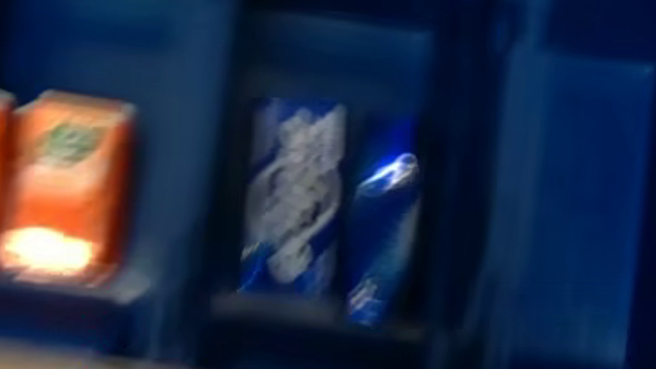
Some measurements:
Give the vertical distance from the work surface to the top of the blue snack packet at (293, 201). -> Its top is 2.7 centimeters up.
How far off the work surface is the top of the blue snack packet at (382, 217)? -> Its top is 3.4 centimeters up.
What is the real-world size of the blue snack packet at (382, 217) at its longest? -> It measures roughly 8.1 centimeters.
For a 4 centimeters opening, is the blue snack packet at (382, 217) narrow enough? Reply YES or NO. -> YES
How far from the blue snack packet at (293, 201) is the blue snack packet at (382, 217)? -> It comes to 3.5 centimeters.
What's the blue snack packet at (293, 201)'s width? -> Around 3.6 centimeters, I'd say.
